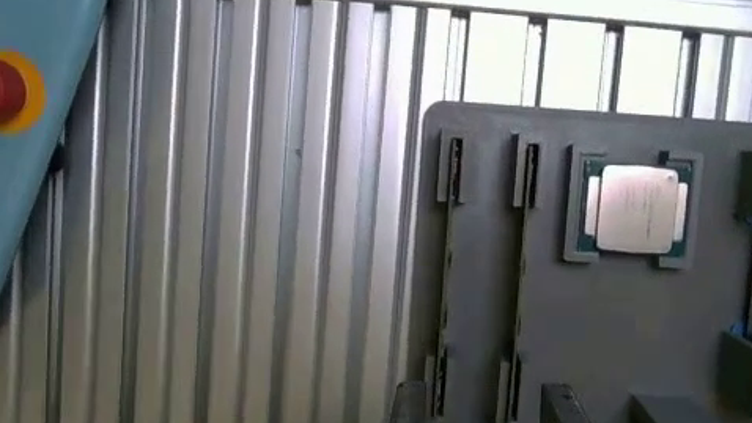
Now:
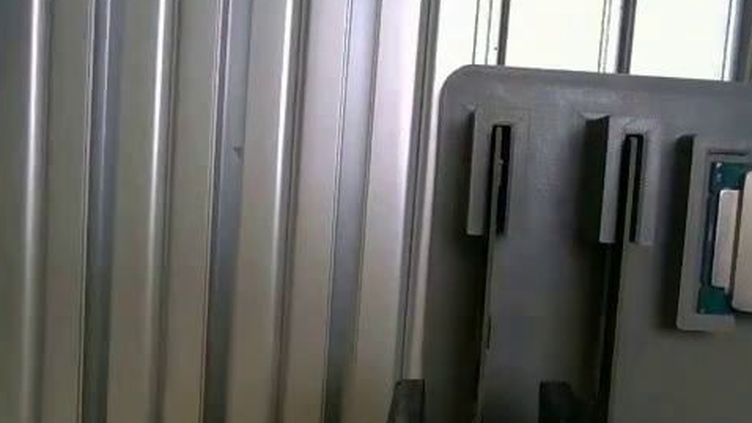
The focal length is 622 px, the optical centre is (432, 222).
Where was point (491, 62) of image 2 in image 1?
[455, 98]
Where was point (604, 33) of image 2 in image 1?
[524, 81]
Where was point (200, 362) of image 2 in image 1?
[275, 284]
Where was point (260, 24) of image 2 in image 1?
[313, 76]
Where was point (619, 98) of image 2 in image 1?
[530, 121]
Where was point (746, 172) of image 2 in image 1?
[604, 166]
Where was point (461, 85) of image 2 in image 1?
[435, 114]
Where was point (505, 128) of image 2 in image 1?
[459, 140]
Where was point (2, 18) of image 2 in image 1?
[155, 72]
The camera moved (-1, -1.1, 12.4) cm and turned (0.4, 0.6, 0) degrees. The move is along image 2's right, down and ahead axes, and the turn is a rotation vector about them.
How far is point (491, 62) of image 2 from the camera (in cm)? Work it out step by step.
In image 1: (455, 98)
Lens distortion: small
Without the rotation = (455, 98) rotated by (-0.4, -0.6, 0) degrees = (448, 103)
Shift in x = 448 − 491 = -43 px
Pixels from centre = 448 − 432 = 16 px
Depth = (focal length × move right − pixels from centre × move ahead) / shift = (622 × (-1) − 16 × 12.4) / (-43) = (-622 − 198.4) / (-43) = -820.4 / (-43) = 19.1 cm
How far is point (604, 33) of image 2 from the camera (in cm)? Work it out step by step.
In image 1: (524, 81)
Lens distortion: small
Without the rotation = (524, 81) rotated by (-0.4, -0.6, 0) degrees = (517, 86)
Shift in x = 517 − 604 = -87 px
Pixels from centre = 517 − 432 = 85 px
Depth = (focal length × move right − pixels from centre × move ahead) / shift = (622 × (-1) − 85 × 12.4) / (-87) = (-622 − 1054) / (-87) = -1676 / (-87) = 19.3 cm
